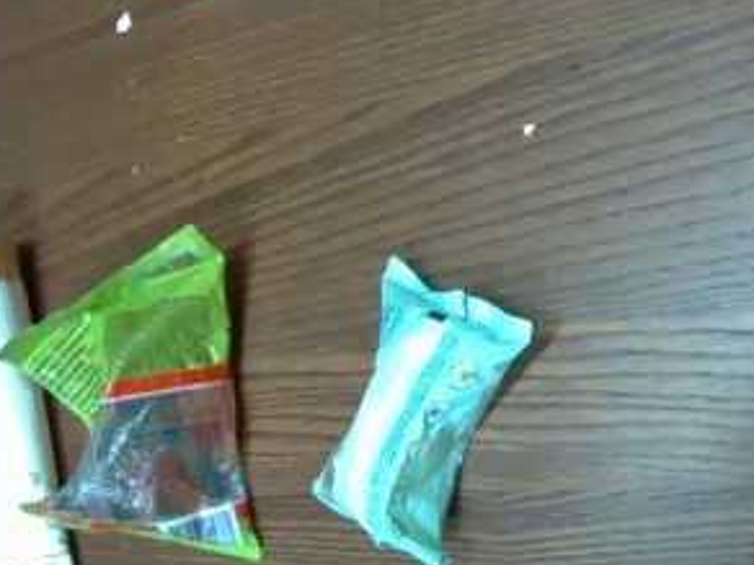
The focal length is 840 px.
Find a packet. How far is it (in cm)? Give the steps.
Location: (453, 341)
Edges: (370, 536), (462, 292)
Size in pixels = sqrt((462 - 370)**2 + (536 - 292)**2) = 261 px
Real size ~ 11.3 cm
Depth = focal length * real size / size in pixels = 840 * 11.3 / 261 = 36.4 cm
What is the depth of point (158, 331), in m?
0.417
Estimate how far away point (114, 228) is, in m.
0.490
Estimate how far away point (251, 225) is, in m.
0.447
